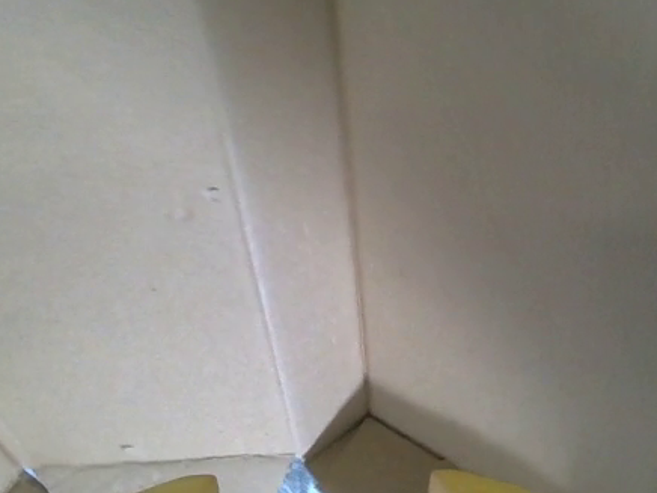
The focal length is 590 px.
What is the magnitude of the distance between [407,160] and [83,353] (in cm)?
16.8

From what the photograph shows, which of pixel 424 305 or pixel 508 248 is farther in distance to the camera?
pixel 424 305

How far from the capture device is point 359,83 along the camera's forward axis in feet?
0.695

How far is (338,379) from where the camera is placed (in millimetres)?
299

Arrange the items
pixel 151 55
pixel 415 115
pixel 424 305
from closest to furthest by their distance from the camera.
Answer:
pixel 151 55 < pixel 415 115 < pixel 424 305

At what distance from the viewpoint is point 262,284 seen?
240 millimetres

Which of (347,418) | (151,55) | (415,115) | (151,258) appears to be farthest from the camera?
(347,418)

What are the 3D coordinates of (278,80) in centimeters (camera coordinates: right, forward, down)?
(-1.7, 20.1, -5.6)

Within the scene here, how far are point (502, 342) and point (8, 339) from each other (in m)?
0.216

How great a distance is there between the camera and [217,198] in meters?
0.213

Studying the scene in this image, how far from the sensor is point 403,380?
297 millimetres

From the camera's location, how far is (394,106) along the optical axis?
8.23 inches

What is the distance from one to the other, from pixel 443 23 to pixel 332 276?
11.9 centimetres

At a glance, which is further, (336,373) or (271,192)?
(336,373)

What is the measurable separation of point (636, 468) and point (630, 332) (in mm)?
63

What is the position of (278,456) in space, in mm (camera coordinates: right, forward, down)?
(-28, 316, 115)

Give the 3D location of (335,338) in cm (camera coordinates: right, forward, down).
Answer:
(0.3, 28.2, 4.4)

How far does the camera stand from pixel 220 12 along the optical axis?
18.0 centimetres

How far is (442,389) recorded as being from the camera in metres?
0.278

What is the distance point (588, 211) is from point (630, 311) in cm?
3.6

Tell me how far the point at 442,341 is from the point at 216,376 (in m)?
0.105

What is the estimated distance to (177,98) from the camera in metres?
0.192

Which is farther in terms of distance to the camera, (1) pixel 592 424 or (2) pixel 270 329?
(2) pixel 270 329
